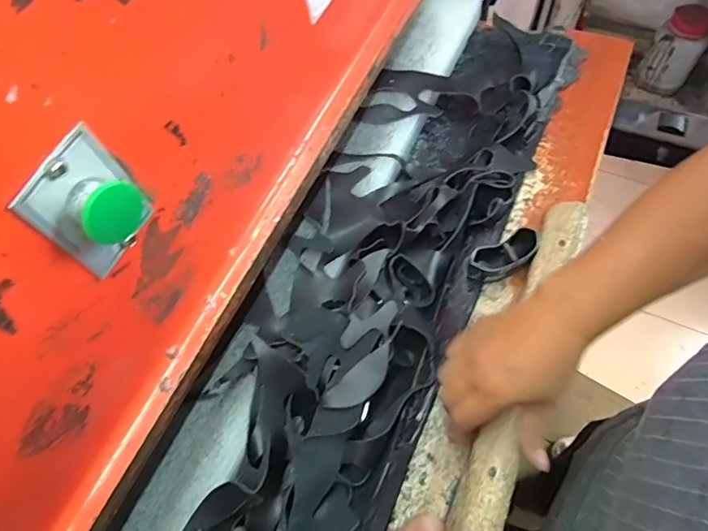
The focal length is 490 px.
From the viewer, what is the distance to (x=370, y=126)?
613 millimetres

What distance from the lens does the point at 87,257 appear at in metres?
0.32

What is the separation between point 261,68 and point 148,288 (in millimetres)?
210

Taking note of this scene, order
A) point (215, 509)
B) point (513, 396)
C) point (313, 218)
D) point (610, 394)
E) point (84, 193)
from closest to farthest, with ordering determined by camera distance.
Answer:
point (84, 193)
point (513, 396)
point (215, 509)
point (313, 218)
point (610, 394)

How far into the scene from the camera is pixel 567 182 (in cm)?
56.7

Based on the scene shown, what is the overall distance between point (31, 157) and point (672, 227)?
412 millimetres

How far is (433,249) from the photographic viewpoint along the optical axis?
1.724ft

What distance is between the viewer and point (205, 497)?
1.414 ft

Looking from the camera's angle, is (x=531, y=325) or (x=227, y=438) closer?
(x=531, y=325)

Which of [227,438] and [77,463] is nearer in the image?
[77,463]

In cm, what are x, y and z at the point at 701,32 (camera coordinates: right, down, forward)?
(120.7, -81.2, 168.2)

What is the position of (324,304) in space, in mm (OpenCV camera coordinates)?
(-30, 40, 510)

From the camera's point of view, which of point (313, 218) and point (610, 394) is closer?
point (313, 218)

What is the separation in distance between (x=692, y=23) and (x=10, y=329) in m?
2.15

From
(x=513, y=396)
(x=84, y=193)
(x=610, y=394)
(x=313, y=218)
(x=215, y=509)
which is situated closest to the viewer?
(x=84, y=193)

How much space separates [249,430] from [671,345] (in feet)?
4.73

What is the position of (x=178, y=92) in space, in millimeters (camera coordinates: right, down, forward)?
(-121, -119, 342)

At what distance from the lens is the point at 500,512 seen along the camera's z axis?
1.282 feet

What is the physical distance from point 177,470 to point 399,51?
0.57 meters

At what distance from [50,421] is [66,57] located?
0.773 feet

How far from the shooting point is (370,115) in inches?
24.45

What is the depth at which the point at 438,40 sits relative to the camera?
2.201 ft

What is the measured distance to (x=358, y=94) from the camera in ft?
1.87
